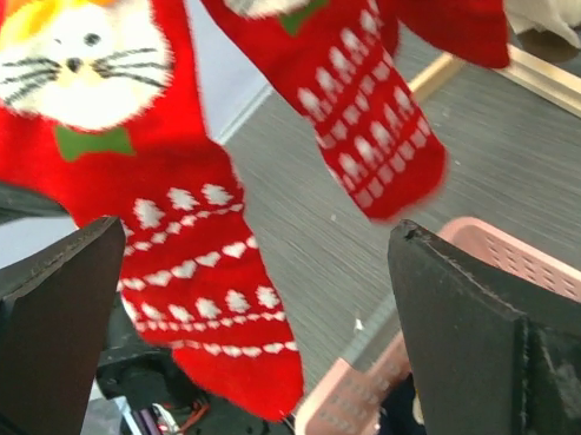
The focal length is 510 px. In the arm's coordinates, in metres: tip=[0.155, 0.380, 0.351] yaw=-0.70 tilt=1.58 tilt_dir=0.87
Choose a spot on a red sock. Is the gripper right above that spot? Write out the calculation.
Red sock: at (103, 144)
Spot straight below the gripper: below the image
Error right in the image: about -0.045 m
Error up in the image: about 0.037 m
Image right, in the arm's axes = (cos(yaw), sin(yaw)) = (cos(-0.70), sin(-0.70)) = (0.765, -0.644)
Image up, in the arm's axes = (-sin(yaw), cos(yaw)) = (0.644, 0.765)
Move = error right * image right + error up * image up = -0.045 * (0.765, -0.644) + 0.037 * (0.644, 0.765) = (-0.011, 0.057) m
Target = tip + move = (0.155, 0.380) + (-0.011, 0.057) = (0.144, 0.437) m
Distance to move = sqrt((-0.011)^2 + 0.057^2) = 0.058 m
Lined up (within 0.02 m)? 0.058 >= 0.02, so no
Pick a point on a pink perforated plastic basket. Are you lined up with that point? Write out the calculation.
Pink perforated plastic basket: at (338, 413)
Spot straight below the gripper: below the image
Error right in the image: about -0.088 m
Error up in the image: about 0.025 m
Image right, in the arm's axes = (cos(yaw), sin(yaw)) = (cos(-0.70), sin(-0.70)) = (0.765, -0.644)
Image up, in the arm's axes = (-sin(yaw), cos(yaw)) = (0.644, 0.765)
Move = error right * image right + error up * image up = -0.088 * (0.765, -0.644) + 0.025 * (0.644, 0.765) = (-0.051, 0.076) m
Target = tip + move = (0.155, 0.380) + (-0.051, 0.076) = (0.104, 0.456) m
Distance to move = sqrt((-0.051)^2 + 0.076^2) = 0.092 m
Lined up (within 0.02 m)? 0.092 >= 0.02, so no
